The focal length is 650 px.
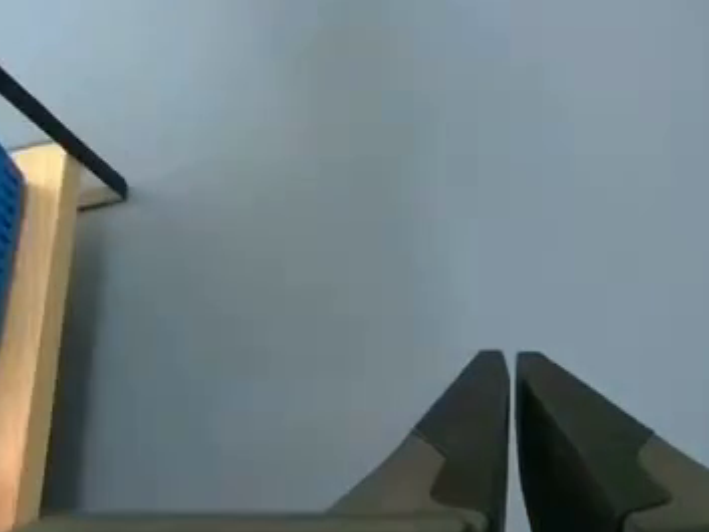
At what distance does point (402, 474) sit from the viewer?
64 mm

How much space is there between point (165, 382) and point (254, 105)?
0.510 ft

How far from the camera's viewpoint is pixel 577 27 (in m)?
0.337

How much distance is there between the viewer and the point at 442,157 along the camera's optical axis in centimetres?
32.6

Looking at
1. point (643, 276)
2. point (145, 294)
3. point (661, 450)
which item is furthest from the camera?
point (145, 294)

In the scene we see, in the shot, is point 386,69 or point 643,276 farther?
point 386,69

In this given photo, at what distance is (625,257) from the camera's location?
281mm

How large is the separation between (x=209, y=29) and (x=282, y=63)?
5.7cm

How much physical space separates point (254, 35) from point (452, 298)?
0.205 m

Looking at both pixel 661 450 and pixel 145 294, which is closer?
pixel 661 450

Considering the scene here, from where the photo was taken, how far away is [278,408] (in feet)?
0.974

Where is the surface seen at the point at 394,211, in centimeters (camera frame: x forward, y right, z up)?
(32.1, 2.1, 2.7)

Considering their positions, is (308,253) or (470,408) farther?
(308,253)

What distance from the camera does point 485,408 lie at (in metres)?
0.079

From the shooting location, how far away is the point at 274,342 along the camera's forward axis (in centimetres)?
31.0

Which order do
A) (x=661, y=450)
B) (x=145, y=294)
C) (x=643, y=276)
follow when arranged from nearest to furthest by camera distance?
(x=661, y=450)
(x=643, y=276)
(x=145, y=294)

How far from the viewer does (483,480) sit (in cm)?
6.1

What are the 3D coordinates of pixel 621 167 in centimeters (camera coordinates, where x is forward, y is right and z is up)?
(29.9, 12.9, 4.8)

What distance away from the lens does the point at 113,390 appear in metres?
0.322

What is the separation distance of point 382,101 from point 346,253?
0.294ft

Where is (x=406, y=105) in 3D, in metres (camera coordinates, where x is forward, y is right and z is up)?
(0.344, 0.028, 0.085)

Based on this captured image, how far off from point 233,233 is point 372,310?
0.280 feet

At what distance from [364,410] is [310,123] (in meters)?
0.158
